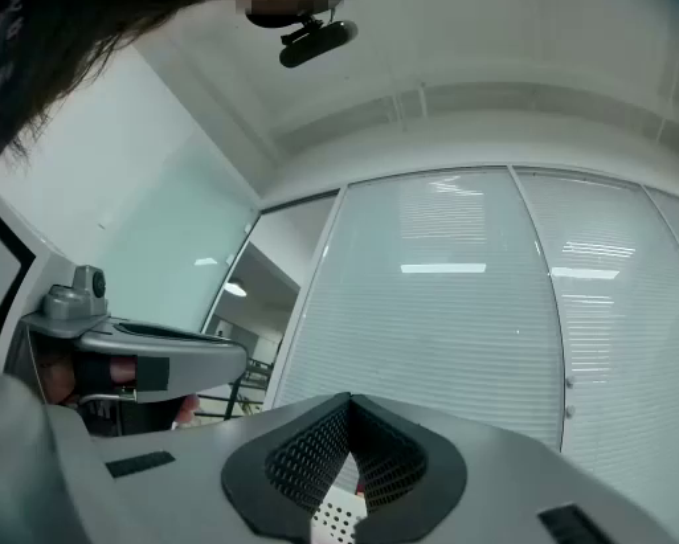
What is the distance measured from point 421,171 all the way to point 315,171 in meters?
0.988

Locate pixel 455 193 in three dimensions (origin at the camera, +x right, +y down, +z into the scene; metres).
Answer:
(0.614, -0.431, 0.950)

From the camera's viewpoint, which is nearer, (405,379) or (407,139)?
(405,379)

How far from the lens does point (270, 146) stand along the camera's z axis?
2.088m

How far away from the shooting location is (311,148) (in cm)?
217.7

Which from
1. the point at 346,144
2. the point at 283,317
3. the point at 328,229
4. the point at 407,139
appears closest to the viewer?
the point at 328,229

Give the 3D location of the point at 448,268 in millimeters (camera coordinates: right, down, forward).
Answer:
(440, -23, 750)

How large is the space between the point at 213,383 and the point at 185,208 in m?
1.627

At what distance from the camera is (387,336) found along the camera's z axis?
708mm

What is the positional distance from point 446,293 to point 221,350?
75.6 cm

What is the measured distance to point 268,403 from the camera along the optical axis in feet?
2.426

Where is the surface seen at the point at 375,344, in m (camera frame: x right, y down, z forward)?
(0.134, 0.274, 0.712)

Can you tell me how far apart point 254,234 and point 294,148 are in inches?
46.52

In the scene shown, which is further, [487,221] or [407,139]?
[407,139]

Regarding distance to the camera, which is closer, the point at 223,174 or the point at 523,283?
the point at 523,283

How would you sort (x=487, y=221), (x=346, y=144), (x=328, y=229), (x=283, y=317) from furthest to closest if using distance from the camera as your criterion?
1. (x=283, y=317)
2. (x=346, y=144)
3. (x=328, y=229)
4. (x=487, y=221)

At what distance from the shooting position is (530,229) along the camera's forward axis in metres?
0.659

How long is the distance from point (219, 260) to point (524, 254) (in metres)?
1.878

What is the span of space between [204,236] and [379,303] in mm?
1370

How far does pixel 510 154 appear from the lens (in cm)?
95.7

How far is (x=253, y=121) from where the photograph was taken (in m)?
1.863

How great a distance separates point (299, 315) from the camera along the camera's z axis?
92.8 cm

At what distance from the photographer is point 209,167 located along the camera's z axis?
1.388m
